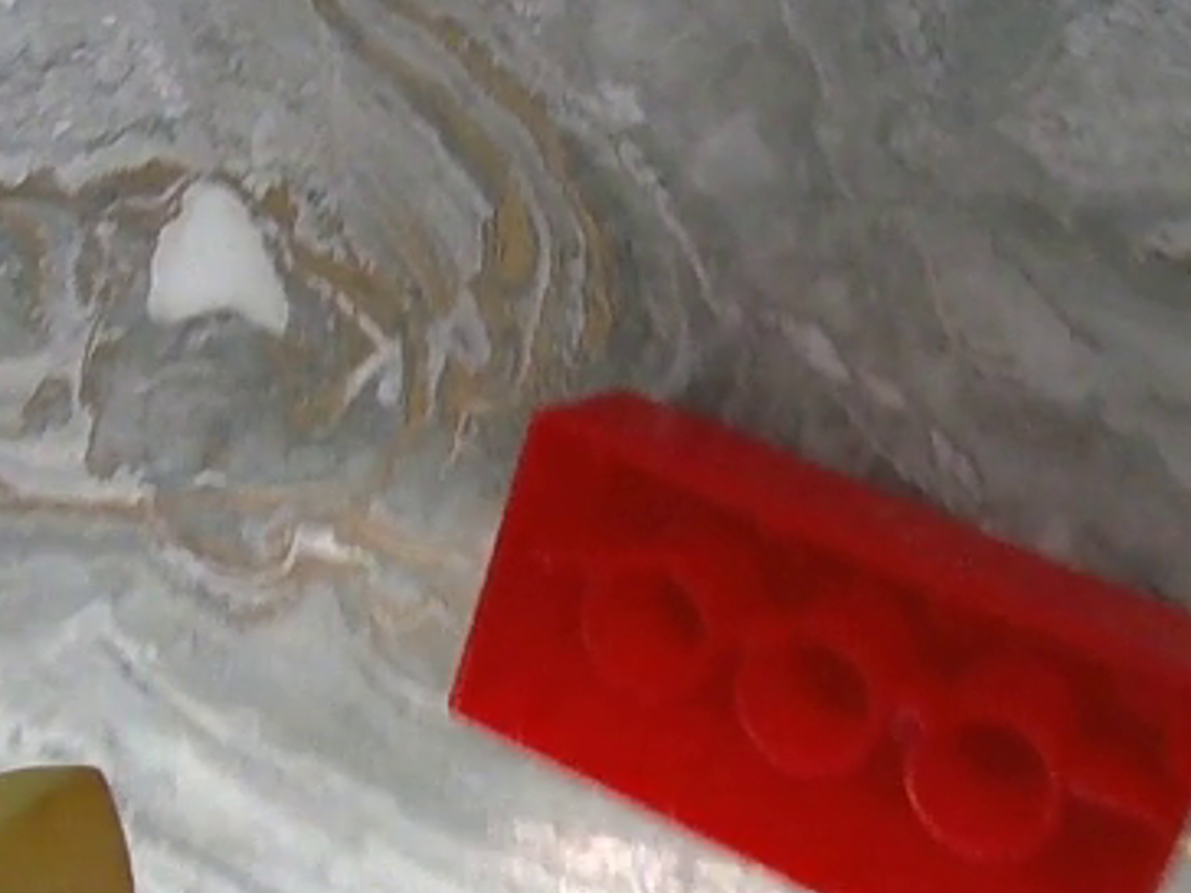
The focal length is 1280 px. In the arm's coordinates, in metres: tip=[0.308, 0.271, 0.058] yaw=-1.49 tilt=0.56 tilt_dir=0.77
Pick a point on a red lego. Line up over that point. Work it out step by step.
Red lego: at (842, 698)
Going straight down, the gripper lands at: (806, 747)
Gap right in the picture: about 0.003 m
Gap up in the picture: about 0.004 m
Picture right, in the arm's axes = (cos(yaw), sin(yaw)) = (cos(-1.49), sin(-1.49)) = (0.081, -0.997)
Picture up, in the arm's axes = (-sin(yaw), cos(yaw)) = (0.997, 0.081)
Move = gap right * picture right + gap up * picture up = 0.003 * (0.081, -0.997) + 0.004 * (0.997, 0.081) = (0.004, -0.003) m
Goal = tip + move = (0.308, 0.271) + (0.004, -0.003) = (0.312, 0.268) m
Distance to move = sqrt(0.004^2 + (-0.003)^2) = 0.005 m
Lined up before the move (within 0.02 m)? 0.005 < 0.02, so yes
